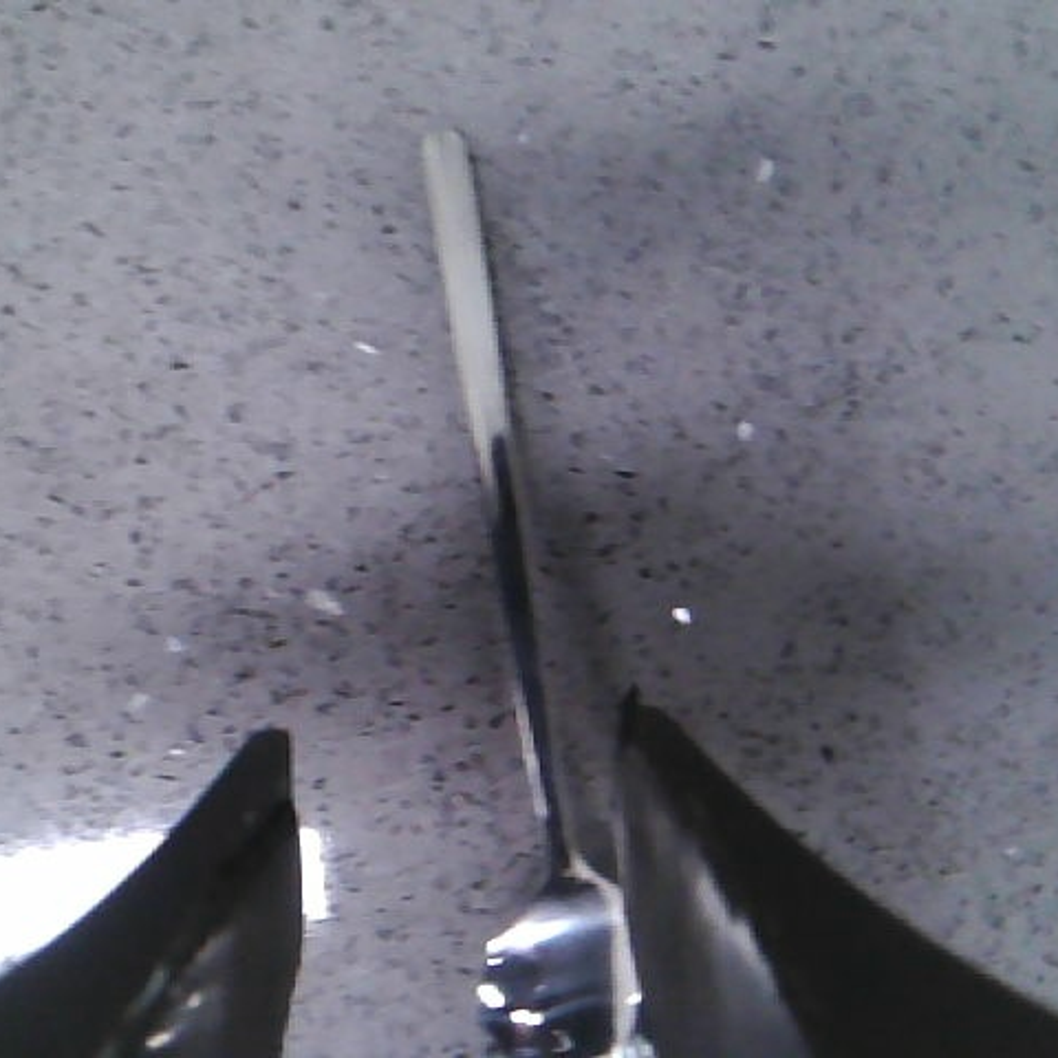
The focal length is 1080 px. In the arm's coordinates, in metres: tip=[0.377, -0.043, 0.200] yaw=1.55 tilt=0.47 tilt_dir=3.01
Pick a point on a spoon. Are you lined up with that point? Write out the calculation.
Spoon: pixel (556, 990)
Going straight down, the gripper lands at: (437, 722)
Gap right in the image ≈ 0.020 m
Gap up in the image ≈ -0.049 m
Image right, in the arm's axes = (cos(yaw), sin(yaw)) = (cos(1.55), sin(1.55)) = (0.021, 1.000)
Image up, in the arm's axes = (-sin(yaw), cos(yaw)) = (-1.000, 0.021)
Move = gap right · image right + gap up · image up = 0.020 · (0.021, 1.000) + (-0.049) · (-1.000, 0.021) = (0.049, 0.019) m
New position = tip + move = (0.377, -0.043) + (0.049, 0.019) = (0.426, -0.024) m
Length of the move = √(0.049² + 0.019²) = 0.053 m
Lined up (within 0.02 m)? 0.053 ≥ 0.02, so no
